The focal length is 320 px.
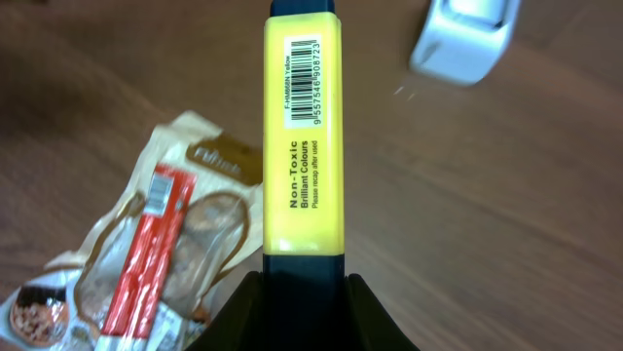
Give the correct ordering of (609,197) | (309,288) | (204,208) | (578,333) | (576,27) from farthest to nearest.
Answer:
(576,27) → (609,197) → (578,333) → (204,208) → (309,288)

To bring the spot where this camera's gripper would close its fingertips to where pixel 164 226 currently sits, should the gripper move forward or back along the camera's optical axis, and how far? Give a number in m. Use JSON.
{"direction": "forward", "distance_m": 0.141}

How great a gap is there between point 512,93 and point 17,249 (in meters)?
0.529

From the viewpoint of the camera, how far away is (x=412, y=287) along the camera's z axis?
0.276 metres

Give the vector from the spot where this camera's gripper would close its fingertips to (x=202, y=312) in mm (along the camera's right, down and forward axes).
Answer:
(-80, 70, 144)

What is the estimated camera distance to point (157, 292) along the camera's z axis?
0.725 ft

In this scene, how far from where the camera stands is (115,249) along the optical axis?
0.785 feet

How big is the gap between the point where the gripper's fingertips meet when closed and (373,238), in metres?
0.206

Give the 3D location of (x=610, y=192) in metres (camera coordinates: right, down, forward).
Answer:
(0.329, 0.020, 0.341)

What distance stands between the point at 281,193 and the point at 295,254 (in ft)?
0.056

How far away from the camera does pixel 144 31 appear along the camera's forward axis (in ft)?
1.186

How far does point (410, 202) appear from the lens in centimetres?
31.0

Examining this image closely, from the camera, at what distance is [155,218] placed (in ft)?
0.771

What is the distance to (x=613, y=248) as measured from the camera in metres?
0.314

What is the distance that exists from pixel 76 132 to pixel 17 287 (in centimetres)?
14.0

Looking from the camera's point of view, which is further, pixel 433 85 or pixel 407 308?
pixel 433 85

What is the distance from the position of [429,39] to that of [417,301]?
276 millimetres

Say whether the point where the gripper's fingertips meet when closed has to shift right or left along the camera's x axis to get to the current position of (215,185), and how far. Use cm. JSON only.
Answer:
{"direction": "left", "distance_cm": 7.7}

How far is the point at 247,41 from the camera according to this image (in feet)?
1.222

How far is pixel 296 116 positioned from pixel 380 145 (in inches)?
10.11

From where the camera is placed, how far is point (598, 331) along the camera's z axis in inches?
10.95

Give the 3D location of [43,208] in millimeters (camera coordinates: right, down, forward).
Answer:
(-227, 29, 267)

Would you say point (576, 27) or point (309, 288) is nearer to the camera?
point (309, 288)

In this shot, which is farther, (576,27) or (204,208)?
(576,27)

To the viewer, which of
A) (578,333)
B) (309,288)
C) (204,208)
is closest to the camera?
(309,288)

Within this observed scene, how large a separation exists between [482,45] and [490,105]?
0.073 meters

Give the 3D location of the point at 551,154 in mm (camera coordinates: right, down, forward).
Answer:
(275, -22, 354)
